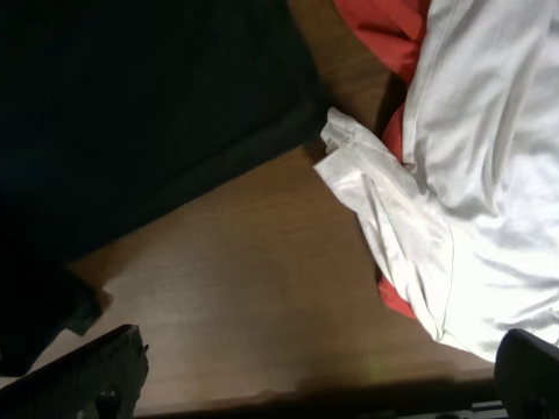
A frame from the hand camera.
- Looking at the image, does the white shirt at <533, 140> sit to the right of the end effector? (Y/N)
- Y.
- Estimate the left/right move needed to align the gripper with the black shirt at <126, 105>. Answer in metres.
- 0.153m left.
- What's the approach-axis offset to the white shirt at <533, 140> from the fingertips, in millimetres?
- Approximately 188mm.
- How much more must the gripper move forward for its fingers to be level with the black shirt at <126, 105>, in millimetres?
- Approximately 226mm.
